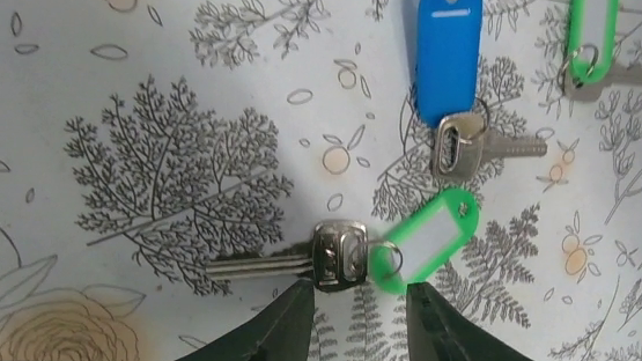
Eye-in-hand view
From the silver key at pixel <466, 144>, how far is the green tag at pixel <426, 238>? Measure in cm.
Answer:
3.7 cm.
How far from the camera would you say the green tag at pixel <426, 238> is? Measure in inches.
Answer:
6.4 in.
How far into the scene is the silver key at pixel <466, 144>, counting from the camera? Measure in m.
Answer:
0.160 m.
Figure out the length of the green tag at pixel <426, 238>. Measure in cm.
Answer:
4.8 cm.
